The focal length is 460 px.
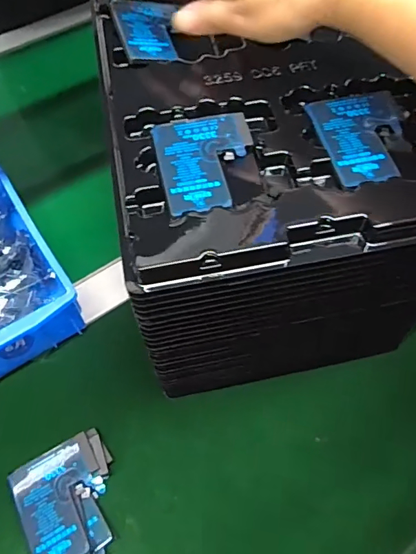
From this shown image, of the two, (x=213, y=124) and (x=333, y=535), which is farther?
(x=333, y=535)

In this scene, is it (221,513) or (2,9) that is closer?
(221,513)

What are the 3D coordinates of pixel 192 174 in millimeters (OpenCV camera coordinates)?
(-9, -60, 269)

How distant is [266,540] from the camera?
32.2 cm

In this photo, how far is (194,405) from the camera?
382 mm

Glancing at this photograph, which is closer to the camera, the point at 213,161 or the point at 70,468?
the point at 213,161

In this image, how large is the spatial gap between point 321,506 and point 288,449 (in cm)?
4.6

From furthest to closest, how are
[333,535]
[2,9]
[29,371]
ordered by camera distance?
[2,9] → [29,371] → [333,535]

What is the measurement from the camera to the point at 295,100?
0.30m

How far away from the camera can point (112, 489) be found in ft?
1.12

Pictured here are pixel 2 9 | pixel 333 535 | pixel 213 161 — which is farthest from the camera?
pixel 2 9

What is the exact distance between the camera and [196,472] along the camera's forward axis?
13.83 inches

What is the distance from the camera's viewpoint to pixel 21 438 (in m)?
0.37

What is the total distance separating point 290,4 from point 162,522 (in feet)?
1.14

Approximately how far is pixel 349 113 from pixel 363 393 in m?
0.22

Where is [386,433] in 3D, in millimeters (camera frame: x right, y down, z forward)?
(143, 126, 360)

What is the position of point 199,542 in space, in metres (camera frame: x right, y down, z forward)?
(-0.006, 0.190, 0.322)

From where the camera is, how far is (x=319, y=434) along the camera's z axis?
1.177ft

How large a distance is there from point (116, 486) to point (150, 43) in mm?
327

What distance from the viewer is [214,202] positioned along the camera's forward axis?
0.26 meters

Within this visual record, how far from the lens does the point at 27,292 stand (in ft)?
1.37

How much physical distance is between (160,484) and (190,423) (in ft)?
0.17

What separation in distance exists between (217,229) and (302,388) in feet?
0.56
